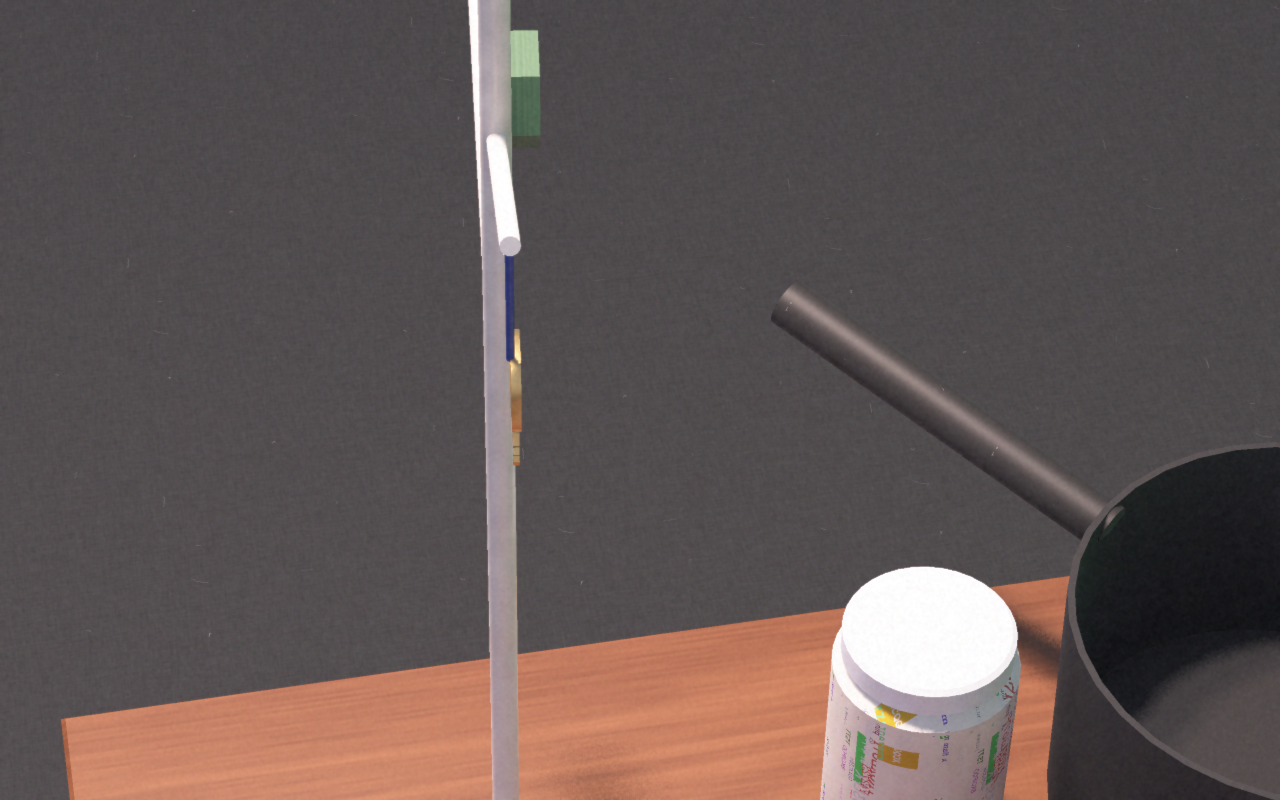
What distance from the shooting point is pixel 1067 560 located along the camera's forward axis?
8.394 feet

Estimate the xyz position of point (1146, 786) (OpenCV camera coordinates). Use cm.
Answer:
(19.9, 15.2, 136.1)

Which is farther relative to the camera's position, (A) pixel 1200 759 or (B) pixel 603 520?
(B) pixel 603 520

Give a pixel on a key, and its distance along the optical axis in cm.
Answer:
[516, 399], 103.8 cm

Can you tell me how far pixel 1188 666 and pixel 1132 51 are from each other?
1.548m

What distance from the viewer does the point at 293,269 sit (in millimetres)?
2777

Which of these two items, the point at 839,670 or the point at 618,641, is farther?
the point at 618,641

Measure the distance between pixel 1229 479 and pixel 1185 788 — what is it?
0.584 ft

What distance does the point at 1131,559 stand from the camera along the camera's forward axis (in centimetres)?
147.5

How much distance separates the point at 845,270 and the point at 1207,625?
50.14 inches

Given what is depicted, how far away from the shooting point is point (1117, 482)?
8.590 feet

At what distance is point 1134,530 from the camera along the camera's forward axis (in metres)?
1.463

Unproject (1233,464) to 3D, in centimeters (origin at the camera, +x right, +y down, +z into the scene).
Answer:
(25.2, 2.7, 146.6)

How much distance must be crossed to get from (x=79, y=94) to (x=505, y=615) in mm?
1760

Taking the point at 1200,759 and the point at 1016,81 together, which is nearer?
the point at 1200,759

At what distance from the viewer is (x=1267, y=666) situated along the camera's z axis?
1.522 meters

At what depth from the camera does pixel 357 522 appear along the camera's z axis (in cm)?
257.4

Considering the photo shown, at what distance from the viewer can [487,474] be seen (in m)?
1.212
